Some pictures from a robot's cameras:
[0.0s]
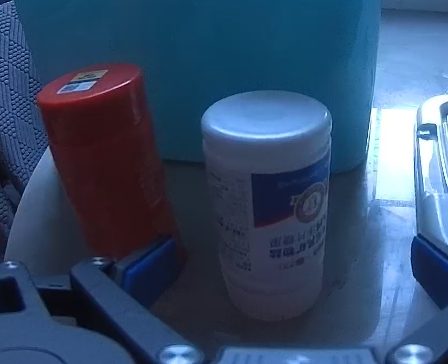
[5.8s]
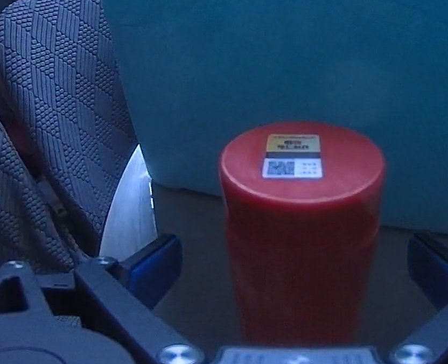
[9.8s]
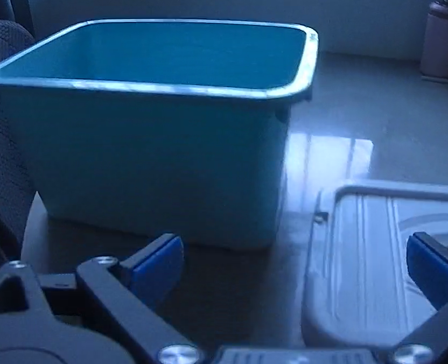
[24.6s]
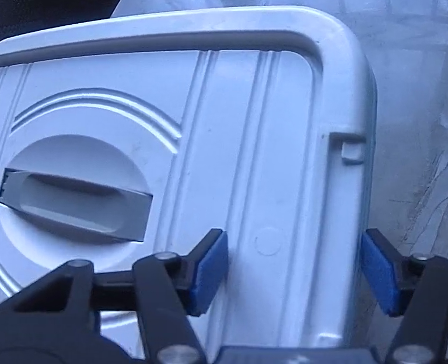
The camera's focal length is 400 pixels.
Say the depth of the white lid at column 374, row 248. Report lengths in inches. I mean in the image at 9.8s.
approximately 14.3 inches
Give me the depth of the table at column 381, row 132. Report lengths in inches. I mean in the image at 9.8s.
approximately 22.7 inches
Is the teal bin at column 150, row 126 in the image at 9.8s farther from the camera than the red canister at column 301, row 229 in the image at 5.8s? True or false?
true
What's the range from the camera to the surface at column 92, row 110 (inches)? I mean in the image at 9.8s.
approximately 12.4 inches
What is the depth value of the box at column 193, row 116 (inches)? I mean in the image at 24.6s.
approximately 7.2 inches
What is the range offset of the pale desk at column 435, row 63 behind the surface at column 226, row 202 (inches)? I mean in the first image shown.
approximately 11.7 inches
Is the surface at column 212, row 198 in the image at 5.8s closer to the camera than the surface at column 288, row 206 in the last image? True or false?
false
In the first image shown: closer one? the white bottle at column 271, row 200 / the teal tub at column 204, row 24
the white bottle
